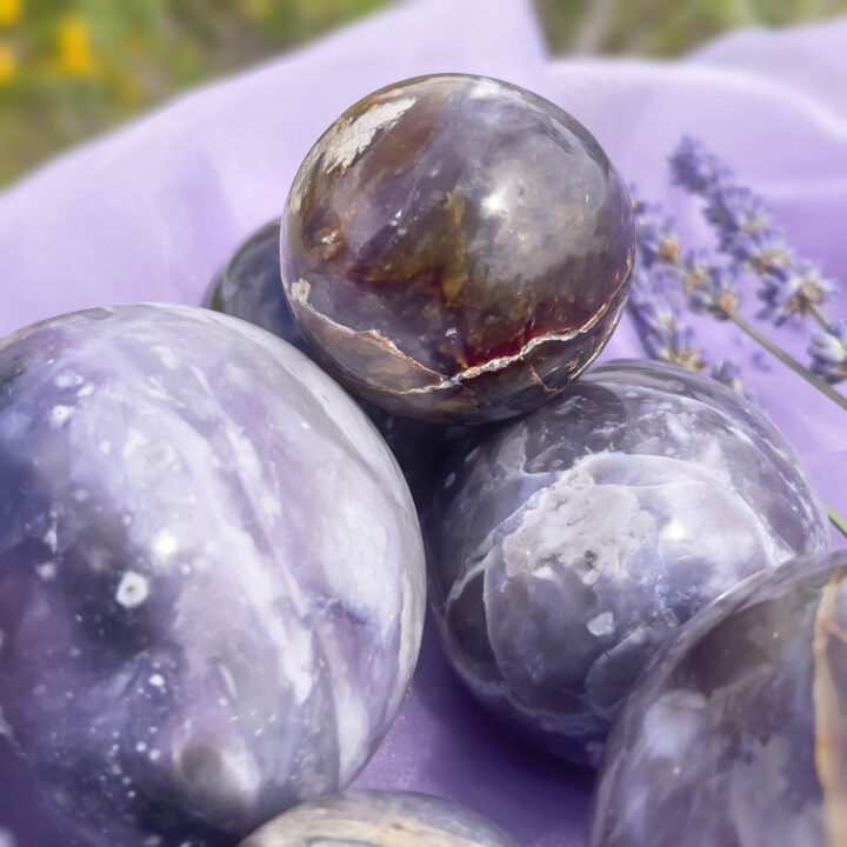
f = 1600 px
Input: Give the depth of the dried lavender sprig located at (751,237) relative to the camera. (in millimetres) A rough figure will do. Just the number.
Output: 323
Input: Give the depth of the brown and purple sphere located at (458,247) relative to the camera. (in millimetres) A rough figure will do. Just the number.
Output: 225
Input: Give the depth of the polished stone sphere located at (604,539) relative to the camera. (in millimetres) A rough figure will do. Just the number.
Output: 232
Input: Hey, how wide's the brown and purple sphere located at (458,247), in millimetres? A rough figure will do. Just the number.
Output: 50
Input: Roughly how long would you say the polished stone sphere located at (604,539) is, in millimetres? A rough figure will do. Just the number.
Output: 59
